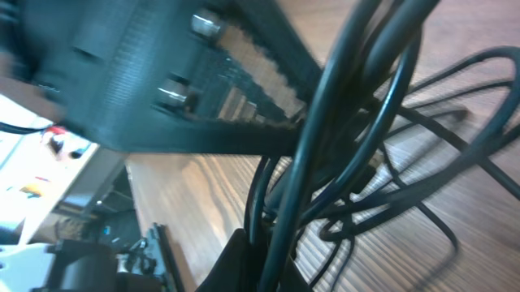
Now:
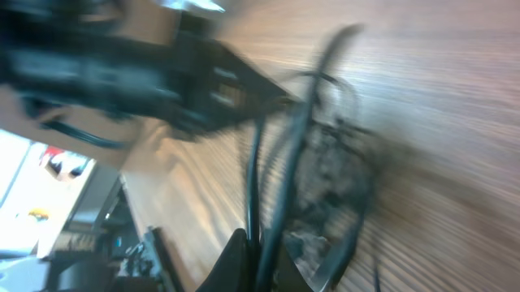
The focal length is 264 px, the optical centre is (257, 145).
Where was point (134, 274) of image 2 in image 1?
[134, 271]
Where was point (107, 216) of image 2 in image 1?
[99, 201]
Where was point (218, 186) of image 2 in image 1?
[236, 192]
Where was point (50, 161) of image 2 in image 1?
[52, 138]
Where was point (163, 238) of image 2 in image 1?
[168, 238]
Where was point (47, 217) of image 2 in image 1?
[39, 195]
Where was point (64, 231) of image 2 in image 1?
[53, 212]
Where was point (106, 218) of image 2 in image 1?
[97, 204]
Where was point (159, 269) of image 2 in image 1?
[163, 270]
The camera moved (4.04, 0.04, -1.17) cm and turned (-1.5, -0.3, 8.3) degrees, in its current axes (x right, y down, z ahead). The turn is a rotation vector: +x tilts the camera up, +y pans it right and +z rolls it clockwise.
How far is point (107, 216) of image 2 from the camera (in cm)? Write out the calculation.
Same point in image 1: (99, 201)
Lens distortion: small
Corrected for the turn = (99, 201) rotated by (1.5, 0.3, -8.3) degrees = (111, 216)
Parallax in x = 111 - 107 = 4 px, too small to triangulate
Depth ≈ 208.5 cm
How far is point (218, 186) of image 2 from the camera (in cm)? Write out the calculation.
Same point in image 1: (236, 192)
Lens distortion: small
Corrected for the turn = (236, 192) rotated by (1.5, 0.3, -8.3) degrees = (244, 187)
Parallax in x = 244 - 218 = 26 px
Pixels from centre = 244 - 257 = -13 px
Depth = (focal length * move right - pixels from centre * move ahead) / parallax = (264 * 4.04 - (-13) * (-1.17)) / 26 = (1066.56 - 15.21) / 26 = 1051.35 / 26 = 40.4 cm
